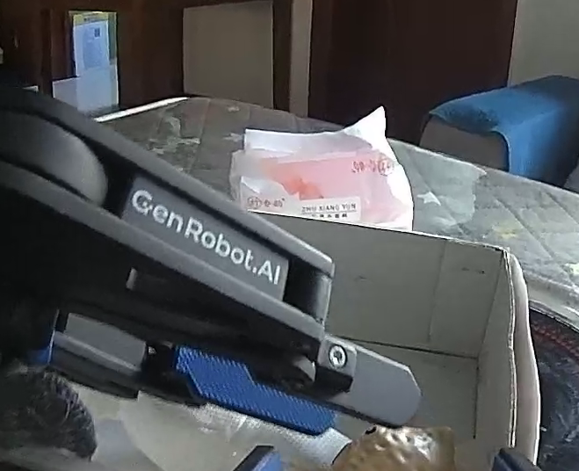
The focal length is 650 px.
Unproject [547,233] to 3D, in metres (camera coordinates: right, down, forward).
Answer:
(0.205, -0.004, 0.494)

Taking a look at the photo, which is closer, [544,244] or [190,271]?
[190,271]

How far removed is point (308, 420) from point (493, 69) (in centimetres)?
209.3

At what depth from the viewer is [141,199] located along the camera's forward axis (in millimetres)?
111

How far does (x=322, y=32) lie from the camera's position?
2.535m

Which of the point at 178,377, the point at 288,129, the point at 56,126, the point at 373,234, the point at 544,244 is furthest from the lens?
the point at 288,129

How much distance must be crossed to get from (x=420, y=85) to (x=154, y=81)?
50.30 inches

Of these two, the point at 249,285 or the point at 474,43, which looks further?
the point at 474,43

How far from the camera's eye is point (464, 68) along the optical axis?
2329 millimetres

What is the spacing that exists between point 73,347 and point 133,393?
26mm

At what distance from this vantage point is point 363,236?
0.327 meters

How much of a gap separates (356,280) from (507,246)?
186 mm

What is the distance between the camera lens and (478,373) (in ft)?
1.051

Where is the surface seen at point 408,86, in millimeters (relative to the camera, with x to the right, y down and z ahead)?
(454, -593, 2510)

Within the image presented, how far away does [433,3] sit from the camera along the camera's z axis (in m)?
2.349

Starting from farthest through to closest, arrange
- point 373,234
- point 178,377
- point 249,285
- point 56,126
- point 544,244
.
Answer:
point 544,244 → point 373,234 → point 178,377 → point 249,285 → point 56,126

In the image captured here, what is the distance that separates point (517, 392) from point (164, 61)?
2962mm

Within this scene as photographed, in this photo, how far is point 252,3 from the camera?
2.616 m

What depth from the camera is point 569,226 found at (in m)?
0.505

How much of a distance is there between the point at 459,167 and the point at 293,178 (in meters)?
0.261

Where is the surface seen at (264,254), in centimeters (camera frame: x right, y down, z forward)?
(-0.5, 0.4, 12.7)

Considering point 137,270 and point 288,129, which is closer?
point 137,270

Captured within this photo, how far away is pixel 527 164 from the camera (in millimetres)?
1346
